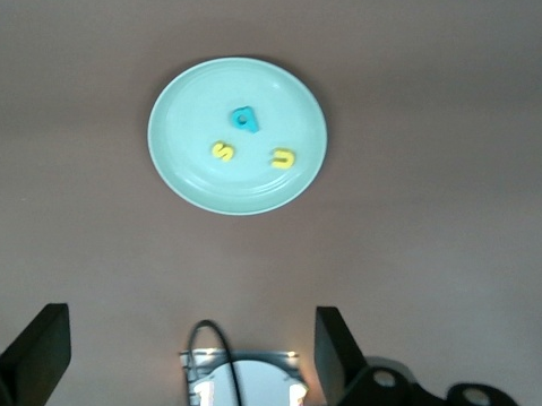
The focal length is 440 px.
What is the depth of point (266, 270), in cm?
62.0
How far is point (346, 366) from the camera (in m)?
0.11
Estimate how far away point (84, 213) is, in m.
0.59
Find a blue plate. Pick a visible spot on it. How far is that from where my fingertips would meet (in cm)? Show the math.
Where the fingertips would meet: at (196, 318), depth ~ 16.4 cm
Blue plate: at (237, 128), depth ~ 49.7 cm
Forward = object depth - fingertip depth = 49.7 - 16.4 = 33.3 cm
Right of the fingertips ~ 2.4 cm
Down from the fingertips ~ -9.4 cm
Total distance = sqrt(forward**2 + right**2 + down**2) = sqrt(33.3**2 + 2.4**2 + (-9.4)**2) = 34.7 cm
